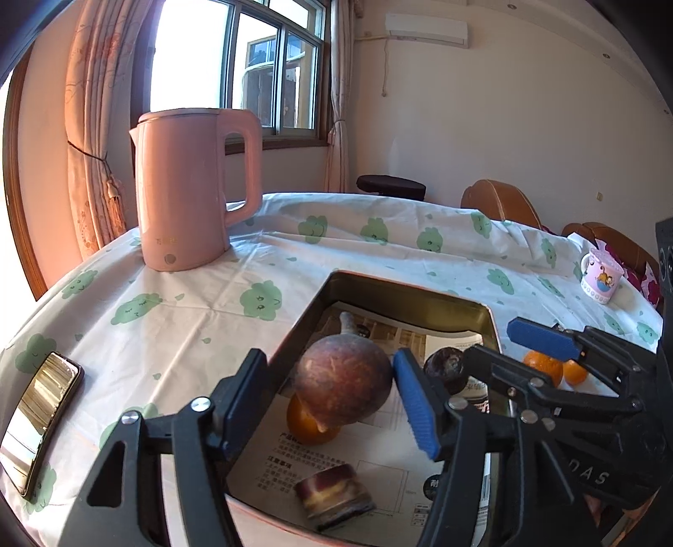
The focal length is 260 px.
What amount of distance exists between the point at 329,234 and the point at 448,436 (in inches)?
13.56

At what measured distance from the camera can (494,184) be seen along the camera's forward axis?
1237mm

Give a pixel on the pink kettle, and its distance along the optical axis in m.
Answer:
(193,189), 0.274 m

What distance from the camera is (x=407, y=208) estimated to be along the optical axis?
0.409 m

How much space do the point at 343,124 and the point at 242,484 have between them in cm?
246.3

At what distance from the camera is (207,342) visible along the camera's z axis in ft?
0.663

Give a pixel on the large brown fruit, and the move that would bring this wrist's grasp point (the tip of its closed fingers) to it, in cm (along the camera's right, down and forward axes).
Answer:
[342, 377], offset (0.6, 0.1, -3.2)

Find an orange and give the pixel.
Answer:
[308,424]

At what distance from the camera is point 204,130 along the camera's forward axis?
0.804 feet

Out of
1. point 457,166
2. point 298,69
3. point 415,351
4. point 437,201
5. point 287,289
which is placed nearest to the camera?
point 415,351

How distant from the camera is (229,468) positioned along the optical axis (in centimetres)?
11.4

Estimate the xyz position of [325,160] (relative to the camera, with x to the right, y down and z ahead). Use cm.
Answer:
(-3.1, -117.0, 216.1)

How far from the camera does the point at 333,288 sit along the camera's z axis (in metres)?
0.236

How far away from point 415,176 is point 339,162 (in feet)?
2.507

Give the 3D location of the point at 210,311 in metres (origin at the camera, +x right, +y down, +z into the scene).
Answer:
(-0.118, 0.024, 0.237)

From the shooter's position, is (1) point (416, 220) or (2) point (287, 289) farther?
(1) point (416, 220)

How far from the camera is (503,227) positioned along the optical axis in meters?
0.403

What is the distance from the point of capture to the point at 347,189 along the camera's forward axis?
7.592ft

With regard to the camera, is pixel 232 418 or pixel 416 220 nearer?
pixel 232 418

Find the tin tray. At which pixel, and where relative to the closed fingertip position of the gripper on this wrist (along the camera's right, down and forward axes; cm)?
(320,300), offset (-0.7, -2.4, 7.9)

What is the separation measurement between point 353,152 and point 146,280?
2502 mm
